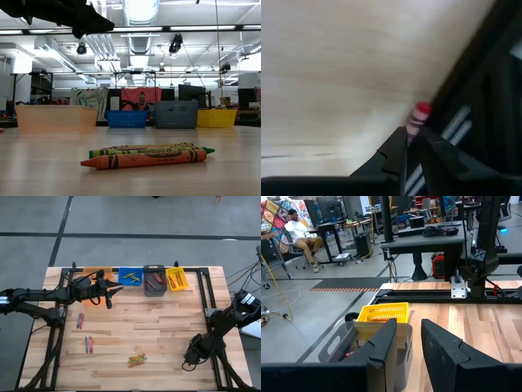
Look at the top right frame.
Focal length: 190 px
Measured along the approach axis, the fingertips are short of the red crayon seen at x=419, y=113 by 0.01 metres.
